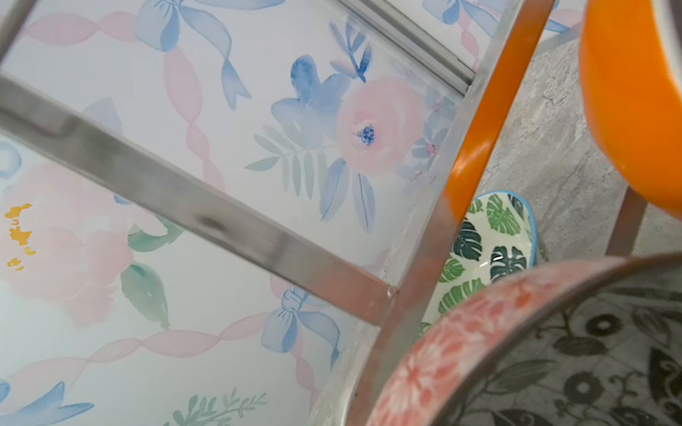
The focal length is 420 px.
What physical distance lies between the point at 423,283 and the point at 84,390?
572 millimetres

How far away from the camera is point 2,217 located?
19.82 inches

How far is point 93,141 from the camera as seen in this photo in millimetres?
103

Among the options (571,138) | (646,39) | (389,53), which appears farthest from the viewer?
(389,53)

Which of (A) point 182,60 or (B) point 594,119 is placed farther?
(A) point 182,60

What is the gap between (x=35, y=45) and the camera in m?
0.513

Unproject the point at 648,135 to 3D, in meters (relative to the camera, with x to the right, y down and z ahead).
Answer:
(0.074, -0.017, 0.098)

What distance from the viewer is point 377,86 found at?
2.032 ft

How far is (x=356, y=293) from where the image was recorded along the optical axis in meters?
0.119

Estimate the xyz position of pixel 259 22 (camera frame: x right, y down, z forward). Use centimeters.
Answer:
(-10.7, -23.7, 57.6)

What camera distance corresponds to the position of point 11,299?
0.509 meters

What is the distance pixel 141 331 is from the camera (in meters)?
0.549

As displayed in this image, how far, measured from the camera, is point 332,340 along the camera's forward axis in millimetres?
618

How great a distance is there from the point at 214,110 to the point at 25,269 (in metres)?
0.286

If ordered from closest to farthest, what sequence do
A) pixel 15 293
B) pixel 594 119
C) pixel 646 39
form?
1. pixel 646 39
2. pixel 594 119
3. pixel 15 293

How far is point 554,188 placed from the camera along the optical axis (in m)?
0.317

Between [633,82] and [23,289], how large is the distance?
2.034ft

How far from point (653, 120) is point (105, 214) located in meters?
0.570

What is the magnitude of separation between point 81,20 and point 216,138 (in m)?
0.194

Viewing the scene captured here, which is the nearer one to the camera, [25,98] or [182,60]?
[25,98]

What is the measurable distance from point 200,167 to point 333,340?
297 mm

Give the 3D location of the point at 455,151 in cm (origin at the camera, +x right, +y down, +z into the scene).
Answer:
(3.7, -1.8, 13.6)
